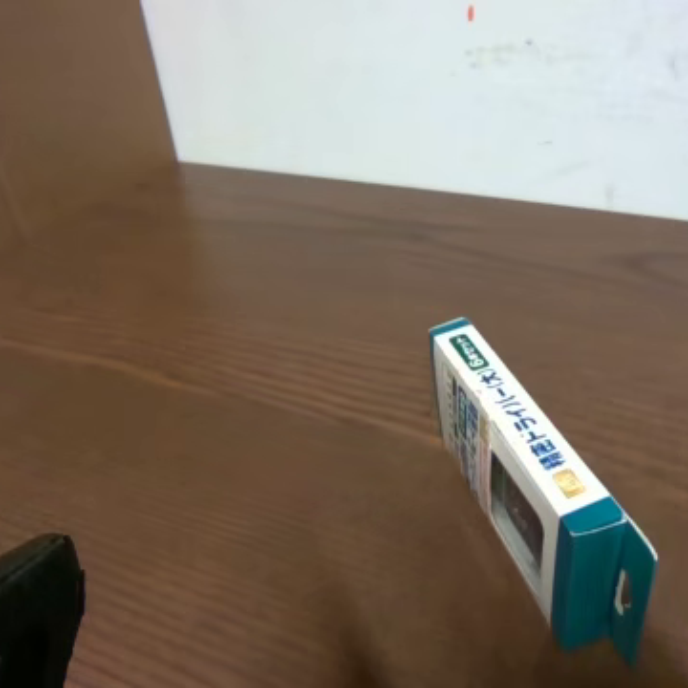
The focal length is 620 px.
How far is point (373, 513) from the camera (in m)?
0.31
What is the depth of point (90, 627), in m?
0.09
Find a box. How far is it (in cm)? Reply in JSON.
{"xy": [580, 551], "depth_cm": 20.8}
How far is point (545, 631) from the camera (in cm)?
25.7
